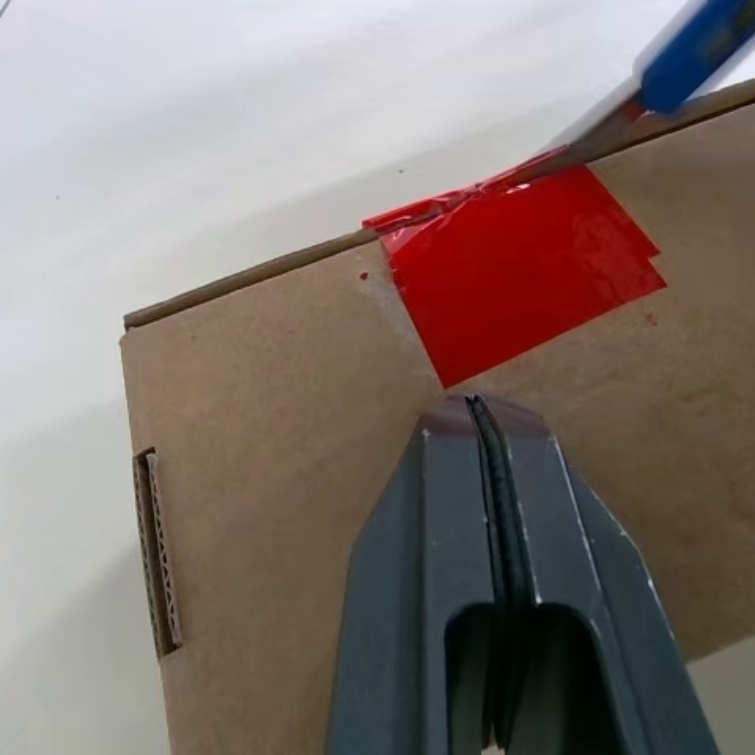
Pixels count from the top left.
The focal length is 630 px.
[request] What displacement of the box at (x=743, y=408), in camera-frame left/right, up/down and forward/back, would make it coincide with the red tape at (x=510, y=266)? (Unit: centimeters)
[reply] left by 3.5, up by 2.7, forward by 2.2
[request] Is the red tape at (x=510, y=266) too wide to grasp if the fingers open to 2 centimeters? Write 1 for yes and 0 for no.
[reply] 1
